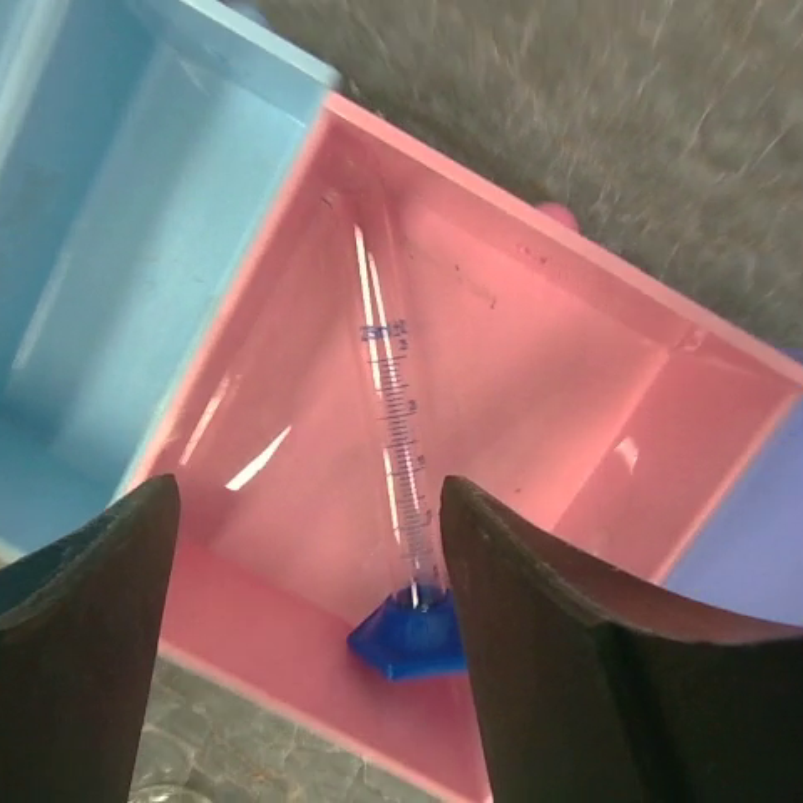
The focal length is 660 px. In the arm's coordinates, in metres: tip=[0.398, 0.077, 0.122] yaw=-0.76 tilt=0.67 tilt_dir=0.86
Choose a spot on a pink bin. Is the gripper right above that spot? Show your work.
Pink bin: pixel (599, 402)
Going straight down, the gripper lands at: (322, 403)
Gap right in the image ≈ 0.105 m
Gap up in the image ≈ 0.001 m
Image right, in the arm's axes = (cos(yaw), sin(yaw)) = (cos(-0.76), sin(-0.76)) = (0.725, -0.689)
Image up, in the arm's axes = (-sin(yaw), cos(yaw)) = (0.689, 0.725)
Move = gap right × image right + gap up × image up = 0.105 × (0.725, -0.689) + 0.001 × (0.689, 0.725) = (0.077, -0.072) m
Target = tip + move = (0.398, 0.077) + (0.077, -0.072) = (0.475, 0.005) m
Length of the move = √(0.077² + (-0.072)²) = 0.105 m
Lined up (within 0.02 m)? 0.105 ≥ 0.02, so no
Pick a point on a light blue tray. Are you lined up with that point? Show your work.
Light blue tray: pixel (30, 188)
Going straight down, the gripper lands at: (322, 403)
Gap right in the image ≈ -0.087 m
Gap up in the image ≈ 0.076 m
Image right, in the arm's axes = (cos(yaw), sin(yaw)) = (cos(-0.76), sin(-0.76)) = (0.725, -0.689)
Image up, in the arm's axes = (-sin(yaw), cos(yaw)) = (0.689, 0.725)
Move = gap right × image right + gap up × image up = -0.087 × (0.725, -0.689) + 0.076 × (0.689, 0.725) = (-0.011, 0.115) m
Target = tip + move = (0.398, 0.077) + (-0.011, 0.115) = (0.387, 0.192) m
Length of the move = √((-0.011)² + 0.115²) = 0.116 m
Lined up (within 0.02 m)? 0.116 ≥ 0.02, so no
